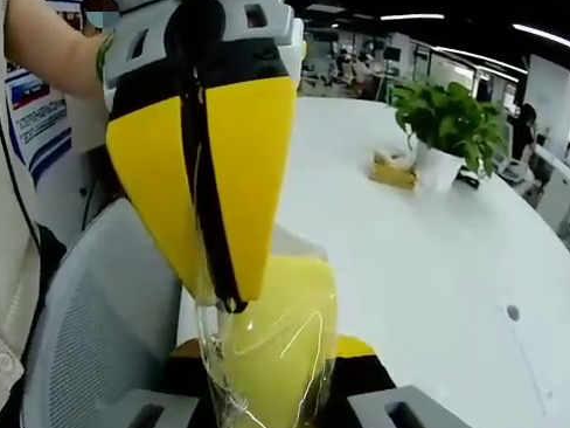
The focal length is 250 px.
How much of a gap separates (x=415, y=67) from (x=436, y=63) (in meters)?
0.562

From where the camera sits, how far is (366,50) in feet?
14.782

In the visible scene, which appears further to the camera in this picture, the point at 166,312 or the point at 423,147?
the point at 423,147

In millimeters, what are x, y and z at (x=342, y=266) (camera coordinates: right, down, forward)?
(101, 90, 415)

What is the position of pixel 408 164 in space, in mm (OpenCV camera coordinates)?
(341, -140, 613)

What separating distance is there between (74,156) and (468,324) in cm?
226.5

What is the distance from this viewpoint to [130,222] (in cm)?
31.7

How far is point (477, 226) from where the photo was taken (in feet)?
1.679

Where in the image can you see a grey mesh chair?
(91, 359)

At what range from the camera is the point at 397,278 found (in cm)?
39.1

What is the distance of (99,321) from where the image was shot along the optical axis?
218 mm

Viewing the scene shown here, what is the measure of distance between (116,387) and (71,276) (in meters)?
0.147

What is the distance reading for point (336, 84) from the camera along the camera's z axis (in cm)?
483.4

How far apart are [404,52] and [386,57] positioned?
31.96 inches

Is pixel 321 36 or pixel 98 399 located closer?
pixel 98 399

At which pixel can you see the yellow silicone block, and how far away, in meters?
(278,359), 0.070 meters

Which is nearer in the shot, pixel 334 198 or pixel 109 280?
pixel 109 280

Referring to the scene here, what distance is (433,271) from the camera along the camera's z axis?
400mm

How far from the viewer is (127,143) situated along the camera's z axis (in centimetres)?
5.3
